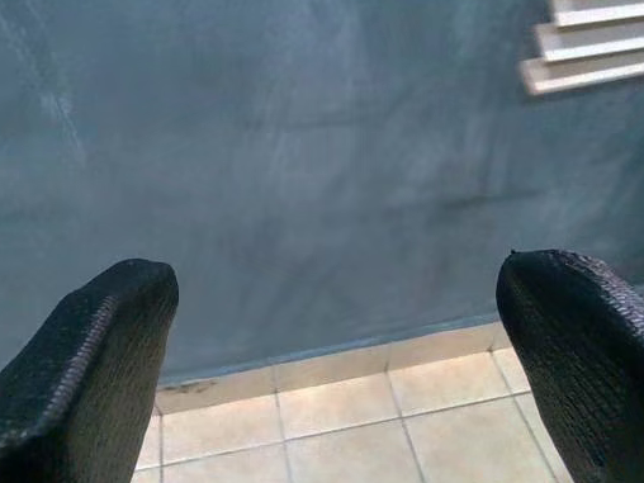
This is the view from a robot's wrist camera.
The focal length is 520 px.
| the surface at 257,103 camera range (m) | 0.443 |
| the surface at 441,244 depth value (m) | 0.659 |
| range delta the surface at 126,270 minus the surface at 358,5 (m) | -0.312 |
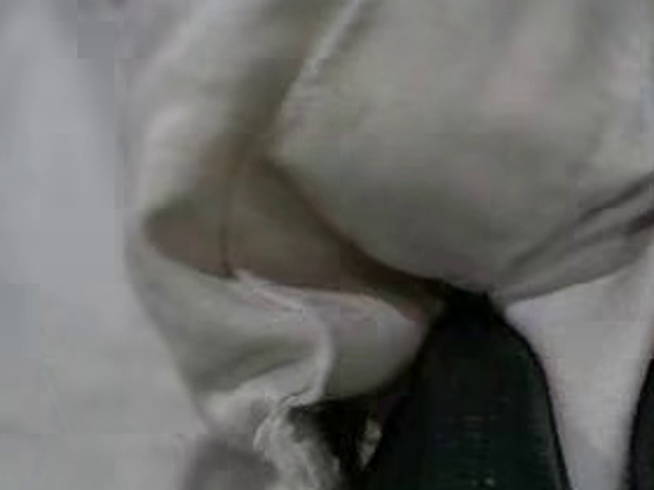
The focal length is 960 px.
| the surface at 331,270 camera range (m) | 0.079 |
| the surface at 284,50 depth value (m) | 0.075 |
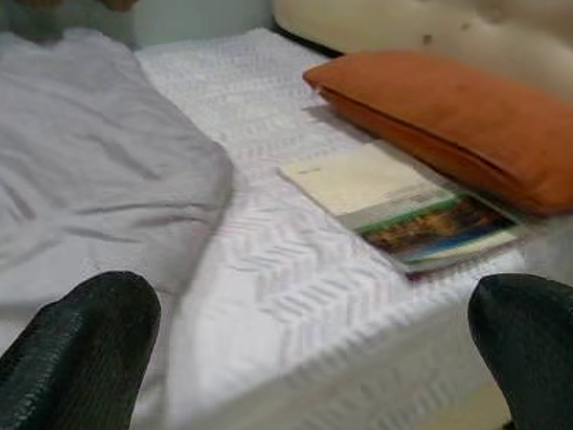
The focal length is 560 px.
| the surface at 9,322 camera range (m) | 0.412 |
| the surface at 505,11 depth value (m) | 0.869 |
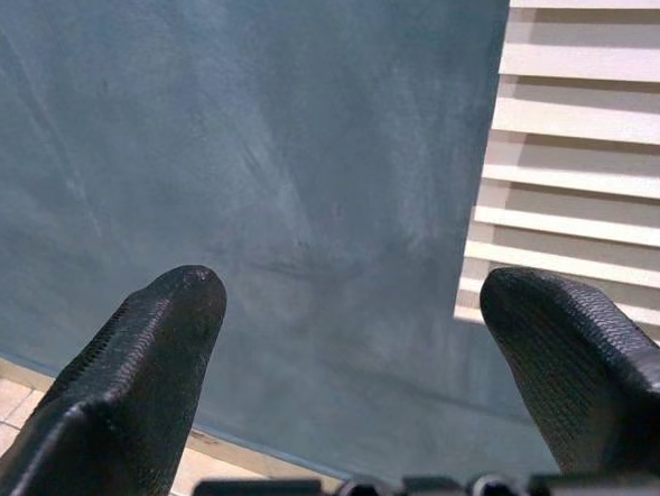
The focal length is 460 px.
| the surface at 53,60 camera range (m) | 0.342 |
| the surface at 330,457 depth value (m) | 0.678 |
